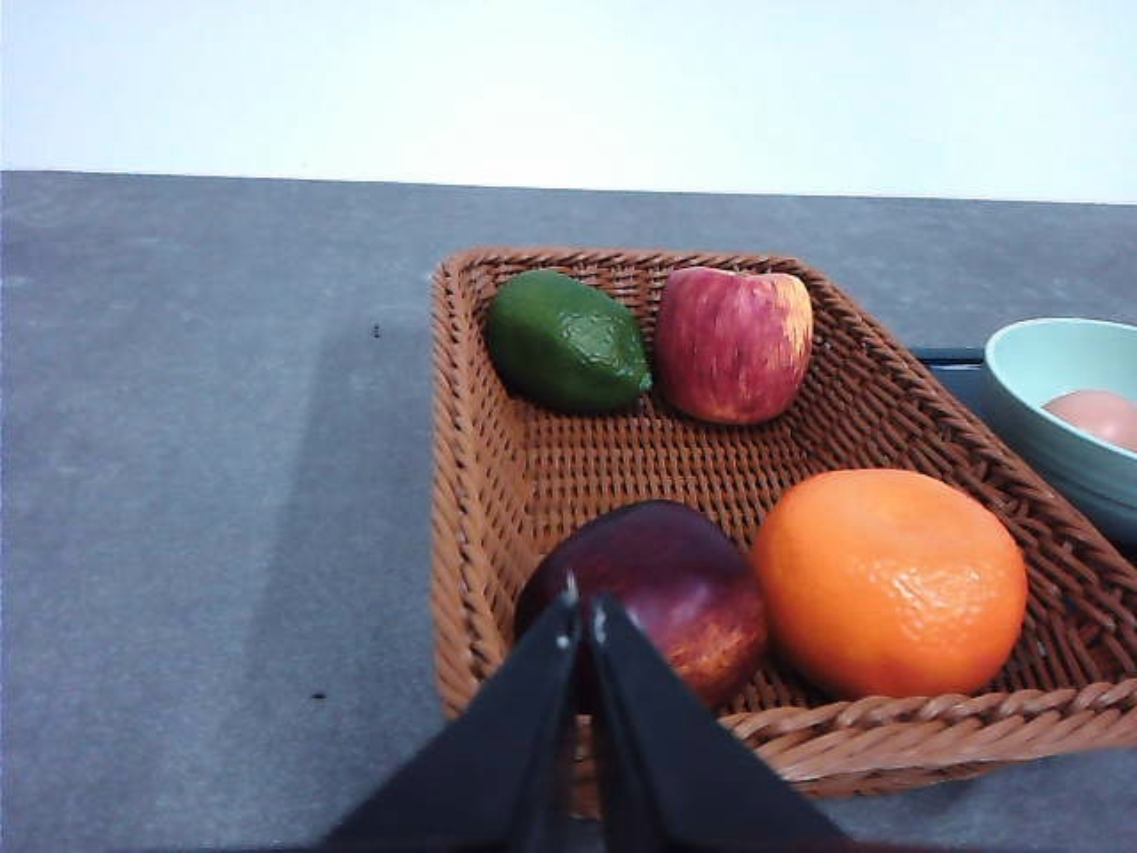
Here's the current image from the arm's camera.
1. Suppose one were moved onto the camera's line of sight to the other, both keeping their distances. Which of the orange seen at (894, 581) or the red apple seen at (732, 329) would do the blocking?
the orange
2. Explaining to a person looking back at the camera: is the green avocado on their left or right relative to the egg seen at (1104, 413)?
right
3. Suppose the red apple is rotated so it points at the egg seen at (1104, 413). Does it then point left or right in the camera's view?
right
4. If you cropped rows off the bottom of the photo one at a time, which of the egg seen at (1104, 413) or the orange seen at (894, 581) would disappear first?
the orange
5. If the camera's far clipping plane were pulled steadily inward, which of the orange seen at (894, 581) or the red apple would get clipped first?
the red apple
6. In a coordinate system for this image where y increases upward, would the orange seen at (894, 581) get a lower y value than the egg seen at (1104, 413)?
yes
